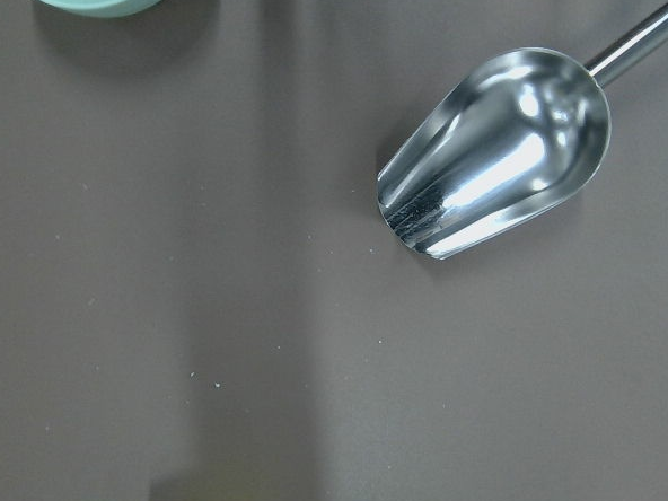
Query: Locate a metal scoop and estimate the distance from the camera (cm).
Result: column 498, row 151, 32.8 centimetres
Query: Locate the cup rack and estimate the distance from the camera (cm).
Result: I can't tell, because I don't see any cup rack.
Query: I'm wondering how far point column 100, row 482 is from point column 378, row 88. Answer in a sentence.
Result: My estimate is 34.1 centimetres.
